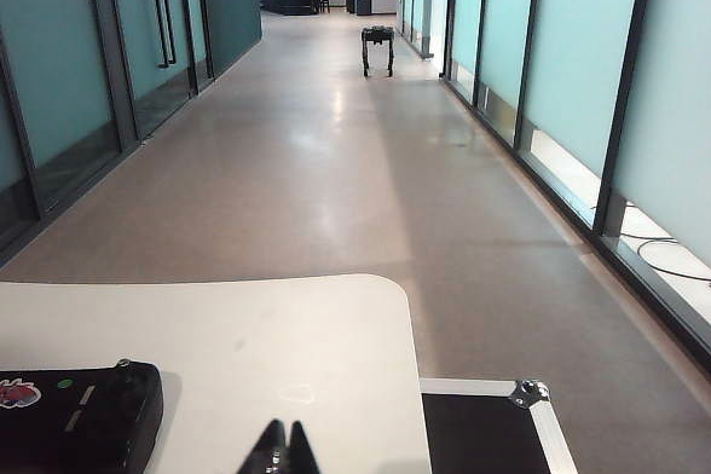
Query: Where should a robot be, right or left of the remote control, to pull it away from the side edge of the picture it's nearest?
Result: right
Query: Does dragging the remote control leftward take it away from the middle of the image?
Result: yes
